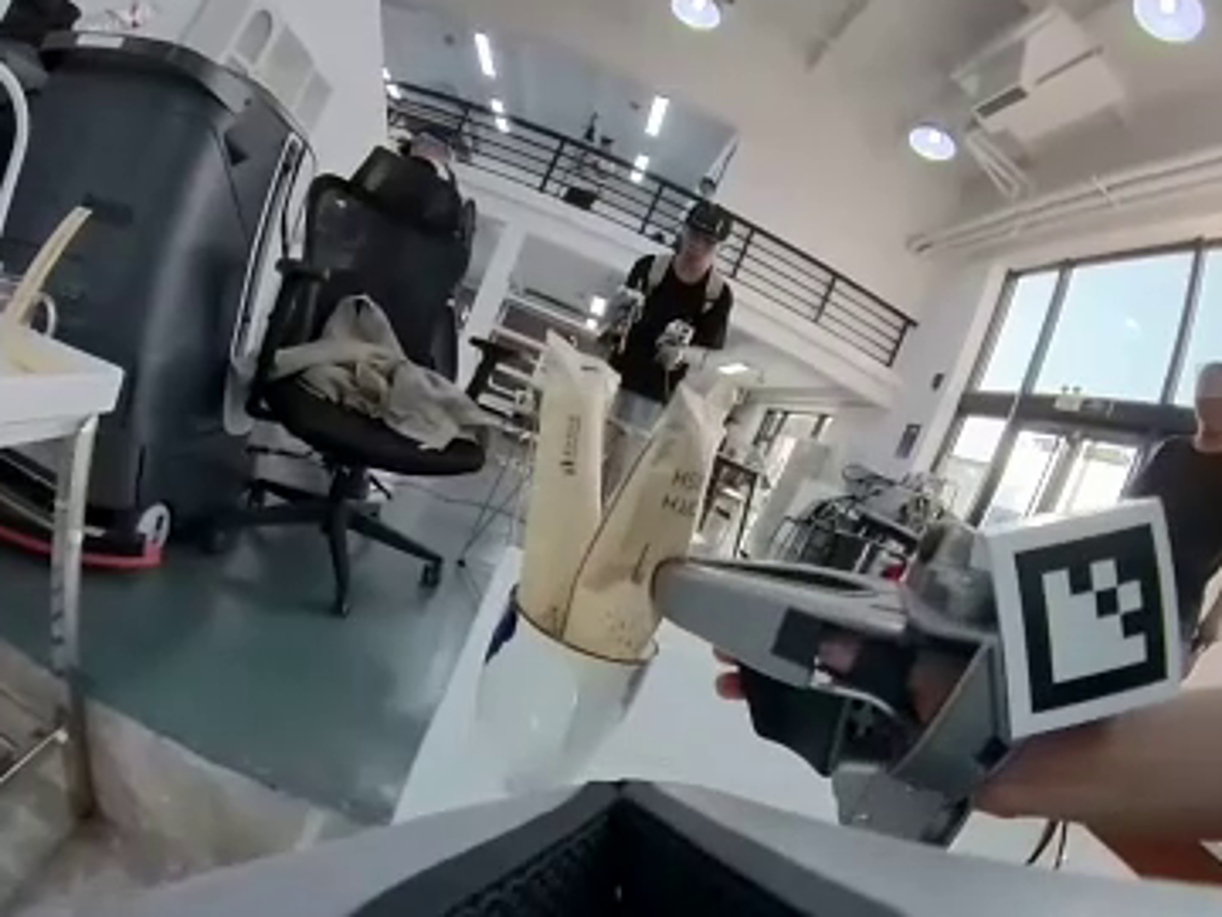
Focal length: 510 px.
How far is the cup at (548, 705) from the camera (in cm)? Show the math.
Actual size ≈ 6.4 cm
Edge pixels: (480, 681), (611, 728)
Apparent size = √((611 - 480)² + (728 - 681)²) = 139 px
Depth = focal length · actual size / apparent size = 510 · 6.4 / 139 = 23.5 cm
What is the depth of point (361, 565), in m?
1.393
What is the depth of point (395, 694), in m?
0.968
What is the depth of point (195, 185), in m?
0.692
